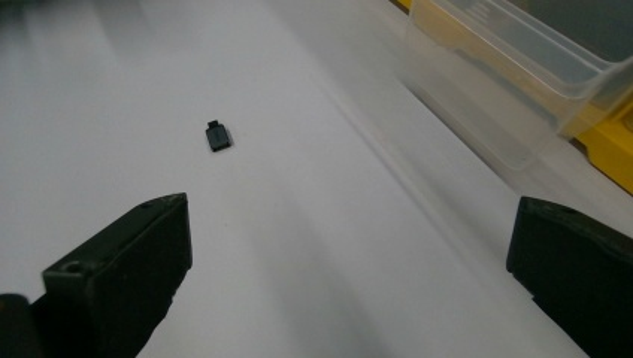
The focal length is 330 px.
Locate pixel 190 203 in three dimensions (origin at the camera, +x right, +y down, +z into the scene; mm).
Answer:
(-84, 17, 217)

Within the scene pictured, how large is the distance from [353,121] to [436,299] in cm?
13.5

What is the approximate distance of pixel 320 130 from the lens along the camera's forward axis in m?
0.244

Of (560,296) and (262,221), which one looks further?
(262,221)

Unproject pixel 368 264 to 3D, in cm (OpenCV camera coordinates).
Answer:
(3.0, 5.0, 19.0)

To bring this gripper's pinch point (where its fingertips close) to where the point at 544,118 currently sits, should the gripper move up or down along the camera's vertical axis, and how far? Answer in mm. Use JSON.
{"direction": "up", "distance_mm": 37}

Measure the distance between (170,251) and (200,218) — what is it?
0.138m

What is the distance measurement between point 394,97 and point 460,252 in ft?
0.425

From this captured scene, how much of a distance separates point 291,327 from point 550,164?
200mm

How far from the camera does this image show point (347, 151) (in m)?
0.233

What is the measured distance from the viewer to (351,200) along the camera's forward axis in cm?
21.2

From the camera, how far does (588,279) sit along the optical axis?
2.62 inches

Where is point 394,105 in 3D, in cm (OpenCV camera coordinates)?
(6.2, -5.8, 25.4)

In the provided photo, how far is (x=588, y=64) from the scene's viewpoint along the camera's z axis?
0.123 metres

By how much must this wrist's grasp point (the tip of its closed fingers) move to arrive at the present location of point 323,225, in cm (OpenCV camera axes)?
(-0.4, 2.3, 9.2)

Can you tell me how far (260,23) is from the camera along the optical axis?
31.8 cm

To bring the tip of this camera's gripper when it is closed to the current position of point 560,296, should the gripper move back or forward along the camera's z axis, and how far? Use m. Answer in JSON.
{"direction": "back", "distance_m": 0.039}

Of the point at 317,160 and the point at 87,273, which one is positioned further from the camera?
the point at 317,160

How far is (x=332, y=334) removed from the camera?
171mm

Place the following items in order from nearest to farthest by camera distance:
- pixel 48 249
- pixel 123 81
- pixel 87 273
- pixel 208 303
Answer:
pixel 87 273 < pixel 208 303 < pixel 48 249 < pixel 123 81

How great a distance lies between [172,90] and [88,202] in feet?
0.363

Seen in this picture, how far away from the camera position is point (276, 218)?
20.8 centimetres

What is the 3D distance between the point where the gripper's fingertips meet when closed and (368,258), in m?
0.092

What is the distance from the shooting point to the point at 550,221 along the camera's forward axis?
0.242 ft

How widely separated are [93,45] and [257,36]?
0.523ft

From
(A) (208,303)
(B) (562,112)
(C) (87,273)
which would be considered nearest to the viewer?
(C) (87,273)

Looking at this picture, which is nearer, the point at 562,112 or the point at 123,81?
the point at 562,112
